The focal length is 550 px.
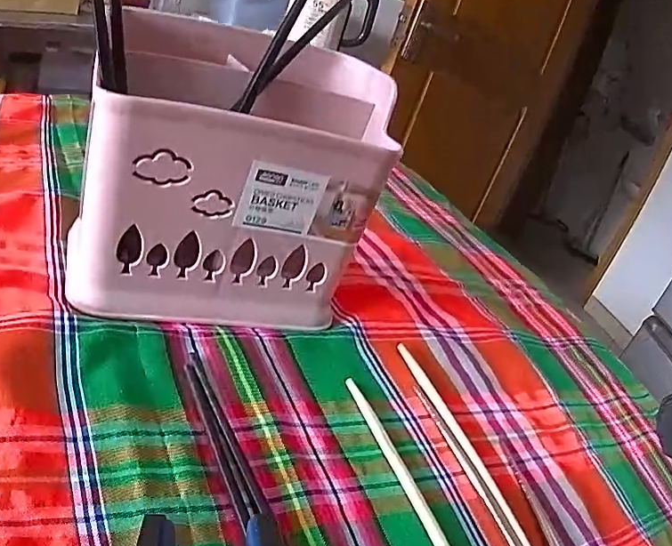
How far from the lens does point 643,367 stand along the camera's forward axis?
995 mm

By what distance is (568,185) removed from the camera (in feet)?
11.764

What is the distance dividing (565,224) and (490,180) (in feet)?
7.131

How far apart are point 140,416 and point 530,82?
184.3 cm

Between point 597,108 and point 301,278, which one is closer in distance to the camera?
point 301,278

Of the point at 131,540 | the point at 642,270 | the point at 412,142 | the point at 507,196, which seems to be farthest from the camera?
the point at 642,270

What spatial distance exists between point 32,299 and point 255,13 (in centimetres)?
133.1

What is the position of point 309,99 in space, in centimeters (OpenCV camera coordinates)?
(-1.1, -9.2, 27.8)

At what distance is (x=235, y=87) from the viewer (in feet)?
0.852

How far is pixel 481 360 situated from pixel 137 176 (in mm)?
235

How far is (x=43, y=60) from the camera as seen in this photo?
1214mm

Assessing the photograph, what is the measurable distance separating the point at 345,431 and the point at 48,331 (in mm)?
143

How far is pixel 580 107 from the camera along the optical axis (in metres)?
3.222

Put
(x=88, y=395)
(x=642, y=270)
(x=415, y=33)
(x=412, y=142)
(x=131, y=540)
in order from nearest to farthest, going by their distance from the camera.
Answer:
(x=131, y=540) < (x=88, y=395) < (x=415, y=33) < (x=412, y=142) < (x=642, y=270)

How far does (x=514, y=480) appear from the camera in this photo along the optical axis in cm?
26.0

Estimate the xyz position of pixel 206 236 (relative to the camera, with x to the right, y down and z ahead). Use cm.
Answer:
(-5.9, -1.8, 25.2)

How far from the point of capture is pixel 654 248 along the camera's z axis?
2565 mm

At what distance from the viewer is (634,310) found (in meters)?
2.663

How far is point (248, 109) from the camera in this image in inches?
10.07

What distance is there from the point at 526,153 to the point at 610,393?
67.72 inches

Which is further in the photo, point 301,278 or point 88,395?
point 301,278

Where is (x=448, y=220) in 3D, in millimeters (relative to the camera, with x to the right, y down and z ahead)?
(120, -58, 575)

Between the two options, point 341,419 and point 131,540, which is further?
point 341,419
